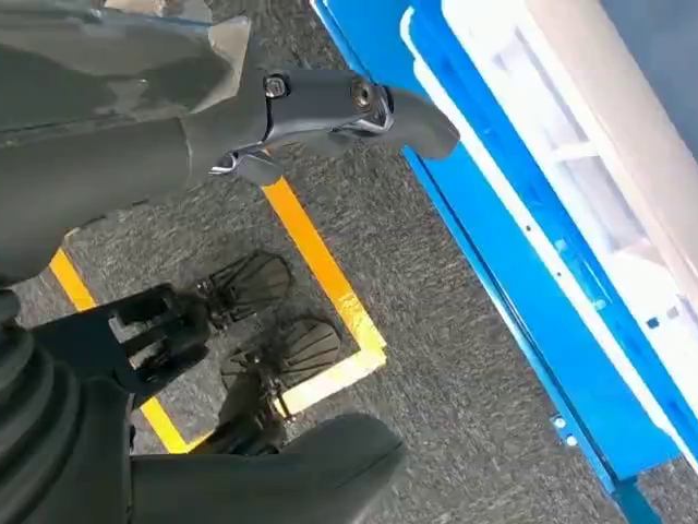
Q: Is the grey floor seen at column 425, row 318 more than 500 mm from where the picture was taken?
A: Yep
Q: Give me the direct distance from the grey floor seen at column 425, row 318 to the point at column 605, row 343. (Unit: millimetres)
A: 302
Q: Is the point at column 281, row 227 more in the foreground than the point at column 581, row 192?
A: Nope
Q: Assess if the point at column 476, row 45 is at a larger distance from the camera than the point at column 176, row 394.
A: Nope
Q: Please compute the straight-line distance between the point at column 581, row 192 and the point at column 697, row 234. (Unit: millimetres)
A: 101
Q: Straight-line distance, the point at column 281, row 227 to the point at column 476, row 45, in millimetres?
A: 545
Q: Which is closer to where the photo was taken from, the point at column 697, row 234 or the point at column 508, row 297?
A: point at column 697, row 234
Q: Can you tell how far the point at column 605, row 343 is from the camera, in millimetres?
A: 458
